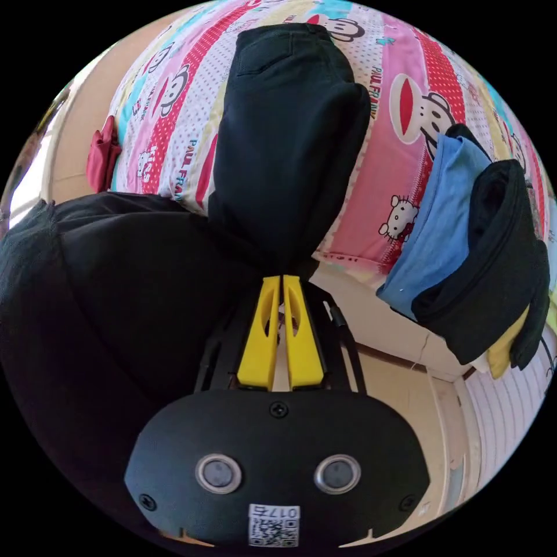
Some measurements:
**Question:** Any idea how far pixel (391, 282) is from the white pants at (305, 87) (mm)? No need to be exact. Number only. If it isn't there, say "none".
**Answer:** none

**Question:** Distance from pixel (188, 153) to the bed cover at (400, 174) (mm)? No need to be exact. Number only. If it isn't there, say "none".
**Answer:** 468

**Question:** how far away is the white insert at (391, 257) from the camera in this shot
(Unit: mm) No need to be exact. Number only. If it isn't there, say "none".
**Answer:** none

